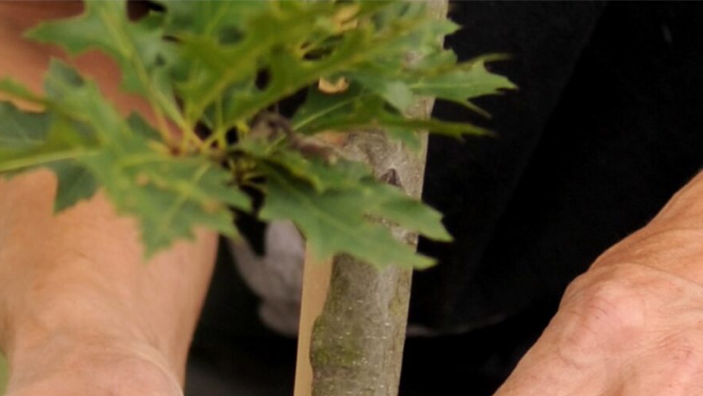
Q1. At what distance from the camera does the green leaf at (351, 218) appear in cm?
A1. around 62.4 cm

